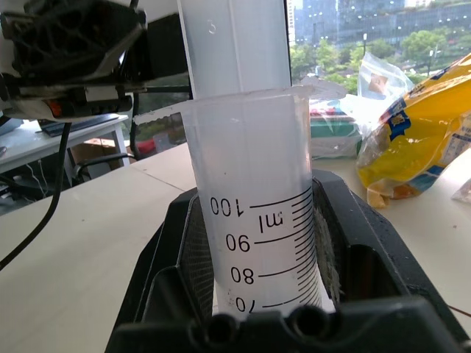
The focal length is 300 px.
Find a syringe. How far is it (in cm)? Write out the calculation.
Location: (250, 221)
Edges: (202, 209), (312, 198)
Apparent span = √((312 − 202)² + (209 − 198)²) = 111 px
Actual span ≈ 3.0 cm
Distance from the camera = focal length × actual span ÷ apparent span = 300 × 3.0 ÷ 111 = 8.1 cm
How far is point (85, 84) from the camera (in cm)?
15.9
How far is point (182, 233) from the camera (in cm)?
7.3
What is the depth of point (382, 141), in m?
0.391
